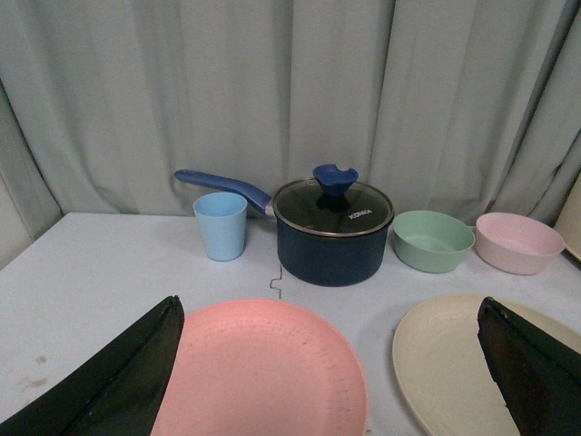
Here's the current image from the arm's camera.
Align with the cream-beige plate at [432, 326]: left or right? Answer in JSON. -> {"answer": "right"}
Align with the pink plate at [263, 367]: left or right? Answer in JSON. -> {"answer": "left"}
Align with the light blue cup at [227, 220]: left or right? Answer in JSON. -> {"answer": "left"}
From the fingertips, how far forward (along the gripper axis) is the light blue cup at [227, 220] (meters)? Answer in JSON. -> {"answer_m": 0.359}
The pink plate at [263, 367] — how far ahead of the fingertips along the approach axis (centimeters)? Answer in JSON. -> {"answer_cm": 17.9}
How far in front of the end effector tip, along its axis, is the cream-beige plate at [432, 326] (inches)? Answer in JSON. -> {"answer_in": 9.1}
